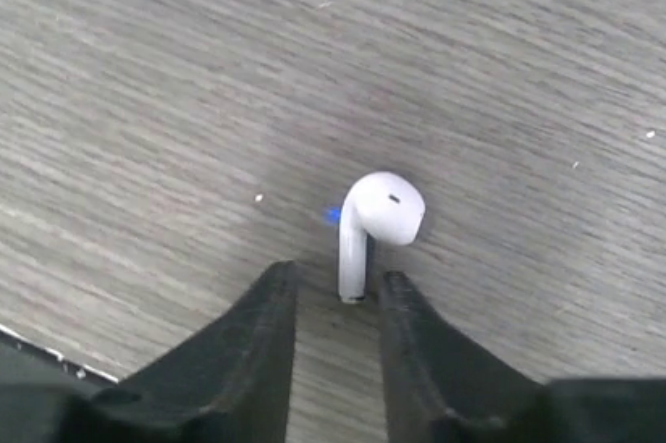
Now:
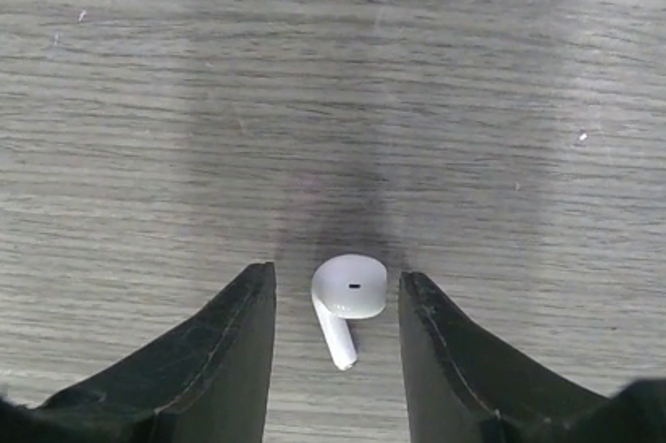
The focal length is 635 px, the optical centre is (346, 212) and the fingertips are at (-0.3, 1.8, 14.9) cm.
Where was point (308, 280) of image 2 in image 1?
[342, 196]
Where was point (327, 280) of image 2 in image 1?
[365, 191]
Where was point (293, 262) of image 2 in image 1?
[334, 177]
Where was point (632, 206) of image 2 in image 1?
out of view
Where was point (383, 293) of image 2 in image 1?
[418, 227]
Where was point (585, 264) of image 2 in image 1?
[622, 268]
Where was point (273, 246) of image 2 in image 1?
[320, 153]
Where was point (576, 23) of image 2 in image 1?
out of view
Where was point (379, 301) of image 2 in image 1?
[412, 230]
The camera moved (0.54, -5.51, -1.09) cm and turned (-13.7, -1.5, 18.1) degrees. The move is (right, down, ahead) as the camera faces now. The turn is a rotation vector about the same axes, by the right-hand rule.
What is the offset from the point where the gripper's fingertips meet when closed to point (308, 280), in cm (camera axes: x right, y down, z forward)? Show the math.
In image 1: (342, 196)
Lens distortion: small
Corrected for the turn = (342, 196) rotated by (13.7, 1.5, -18.1) degrees = (329, 42)
Shift in y = 42 - 280 = -238 px
Pixels from centre = 42 - 212 = -170 px
Depth = (focal length · move down - pixels from centre · move ahead) / shift = (635 · (-5.51) - (-170) · (-1.09)) / (-238) = (-3498.85 - 185.3) / (-238) = -3684.15 / (-238) = 15.5 cm
Right of the camera = (x - centre x) · depth / focal length = (308 - 346) · 15.5 / 635 = -0.9 cm
Down from the camera = (y - centre y) · depth / focal length = (280 - 212) · 15.5 / 635 = 1.7 cm
Offset = (right, down, depth) - fingertips = (-0.9, 1.7, 15.5) - (-0.3, 1.8, 14.9) = (-0.6, -0.1, 0.6) cm
If I closed now, would that point be between the fingertips? yes
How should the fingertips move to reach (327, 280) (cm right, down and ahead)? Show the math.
In image 1: (365, 191)
Lens distortion: small
Corrected for the turn = (365, 191) rotated by (13.7, 1.5, -18.1) degrees = (350, 29)
Shift in y = 29 - 280 = -251 px
Pixels from centre = 29 - 212 = -183 px
Depth = (focal length · move down - pixels from centre · move ahead) / shift = (635 · (-5.51) - (-183) · (-1.09)) / (-251) = (-3498.85 - 199.47) / (-251) = -3698.32 / (-251) = 14.7 cm
Right of the camera = (x - centre x) · depth / focal length = (327 - 346) · 14.7 / 635 = -0.4 cm
Down from the camera = (y - centre y) · depth / focal length = (280 - 212) · 14.7 / 635 = 1.6 cm
Offset = (right, down, depth) - fingertips = (-0.4, 1.6, 14.7) - (-0.3, 1.8, 14.9) = (-0.1, -0.2, -0.2) cm
If I closed now, would that point be between the fingertips? yes
